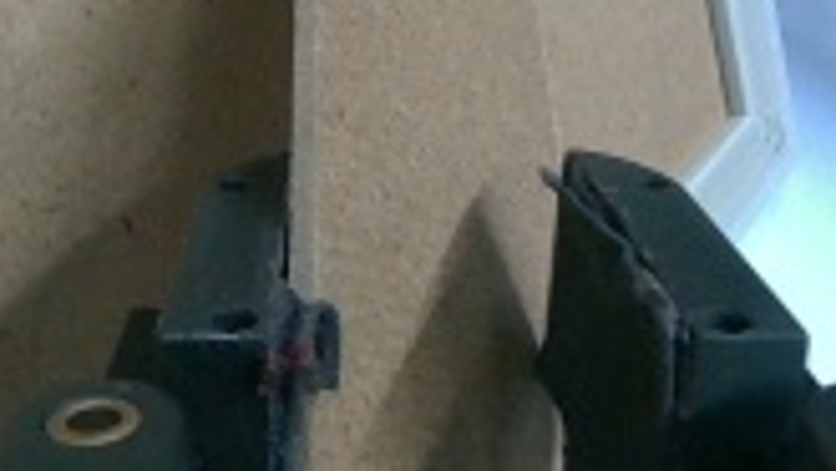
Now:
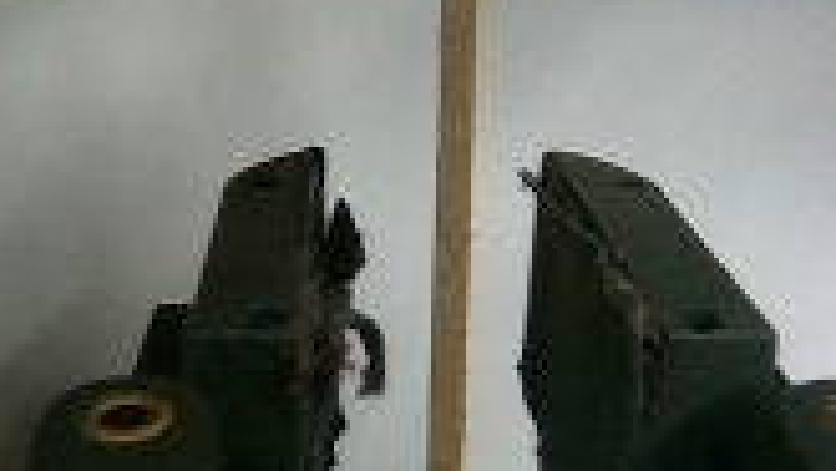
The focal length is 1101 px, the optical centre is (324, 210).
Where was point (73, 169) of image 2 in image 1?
hidden
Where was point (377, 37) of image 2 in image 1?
hidden
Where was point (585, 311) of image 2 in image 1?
on the gripper
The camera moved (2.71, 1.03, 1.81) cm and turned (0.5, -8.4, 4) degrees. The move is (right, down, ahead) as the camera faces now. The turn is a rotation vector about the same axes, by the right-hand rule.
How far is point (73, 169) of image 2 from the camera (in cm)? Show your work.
In image 1: hidden, so can't triangulate
Depth ≈ 17.5 cm
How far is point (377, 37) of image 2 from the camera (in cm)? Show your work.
In image 1: hidden, so can't triangulate
Depth ≈ 20.6 cm
